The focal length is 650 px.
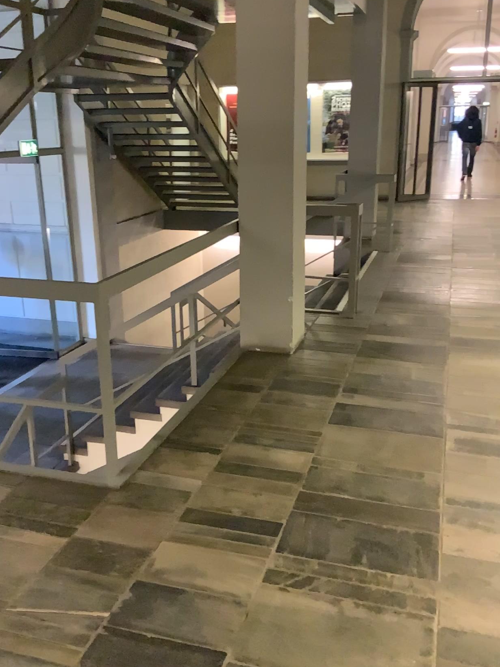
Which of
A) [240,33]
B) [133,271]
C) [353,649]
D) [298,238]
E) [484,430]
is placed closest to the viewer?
[353,649]

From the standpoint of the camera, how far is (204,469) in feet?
9.76

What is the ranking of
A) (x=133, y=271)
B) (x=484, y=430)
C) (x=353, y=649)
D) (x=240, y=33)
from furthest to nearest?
(x=240, y=33) → (x=484, y=430) → (x=133, y=271) → (x=353, y=649)

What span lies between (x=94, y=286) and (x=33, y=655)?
1386 millimetres

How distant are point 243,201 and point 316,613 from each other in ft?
8.91

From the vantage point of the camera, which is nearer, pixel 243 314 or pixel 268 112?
pixel 268 112

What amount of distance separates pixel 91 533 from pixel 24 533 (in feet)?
0.85

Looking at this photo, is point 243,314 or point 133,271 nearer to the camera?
point 133,271

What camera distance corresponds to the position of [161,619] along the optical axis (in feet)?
6.79

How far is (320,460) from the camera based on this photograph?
3.03 metres

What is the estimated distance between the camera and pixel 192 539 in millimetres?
2471

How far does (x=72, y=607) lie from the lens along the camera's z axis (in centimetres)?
213

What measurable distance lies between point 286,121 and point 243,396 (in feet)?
5.74

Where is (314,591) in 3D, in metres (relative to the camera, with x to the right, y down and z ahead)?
(0.21, 0.86, 2.18)

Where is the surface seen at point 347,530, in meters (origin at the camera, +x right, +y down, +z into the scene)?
(0.37, 0.75, 2.51)

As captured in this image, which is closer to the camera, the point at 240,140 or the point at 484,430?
the point at 484,430

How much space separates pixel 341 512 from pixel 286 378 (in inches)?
56.1

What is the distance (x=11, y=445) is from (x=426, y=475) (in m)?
1.92

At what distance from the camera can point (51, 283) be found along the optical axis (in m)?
2.75

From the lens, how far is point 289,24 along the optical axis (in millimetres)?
3899

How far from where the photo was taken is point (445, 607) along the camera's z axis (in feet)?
6.93

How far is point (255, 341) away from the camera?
4.43m

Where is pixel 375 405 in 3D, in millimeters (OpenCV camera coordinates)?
(689, 397, 3594)
